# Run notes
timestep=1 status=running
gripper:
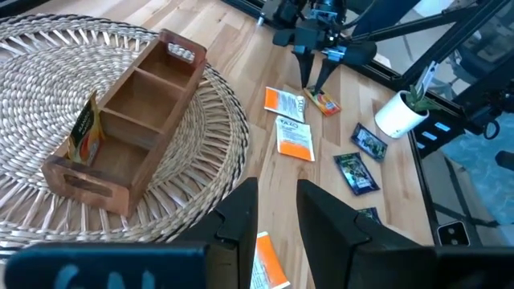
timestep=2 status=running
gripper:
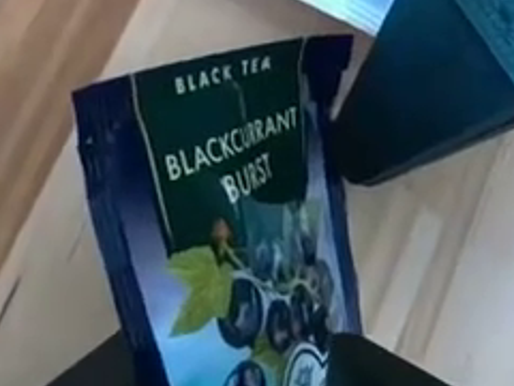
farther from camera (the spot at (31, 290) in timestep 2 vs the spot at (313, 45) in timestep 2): the spot at (313, 45) in timestep 2
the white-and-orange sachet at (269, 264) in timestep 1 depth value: 0.296 m
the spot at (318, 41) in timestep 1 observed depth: 0.426 m
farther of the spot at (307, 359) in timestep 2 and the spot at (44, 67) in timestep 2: the spot at (307, 359) in timestep 2
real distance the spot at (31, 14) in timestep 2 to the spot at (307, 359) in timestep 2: 0.070 m
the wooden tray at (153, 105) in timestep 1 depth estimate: 0.349 m
